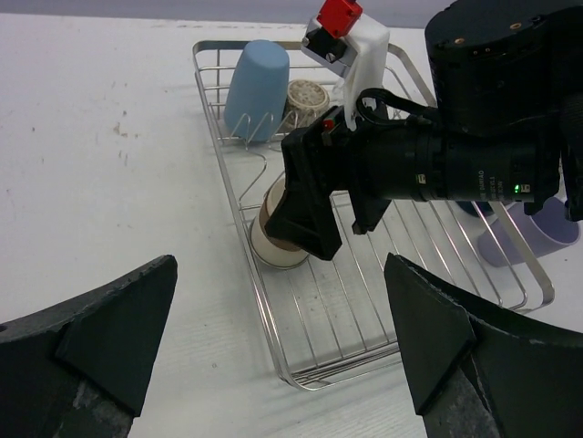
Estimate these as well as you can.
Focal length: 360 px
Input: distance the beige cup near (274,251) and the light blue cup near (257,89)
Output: about 19.1 cm
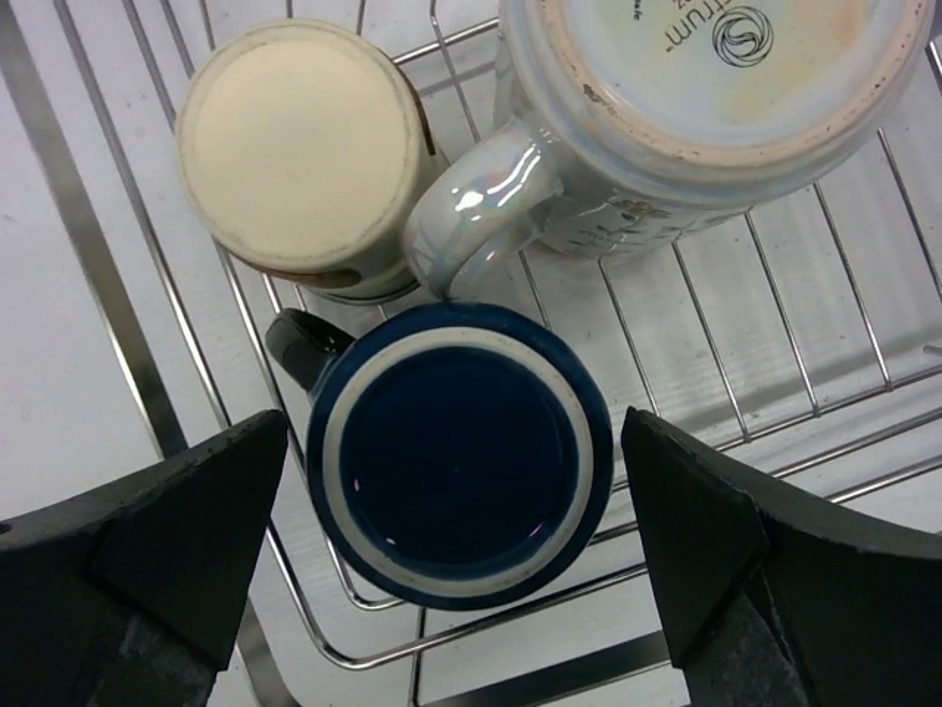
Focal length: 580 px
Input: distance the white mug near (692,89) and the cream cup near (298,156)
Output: about 9.5 cm
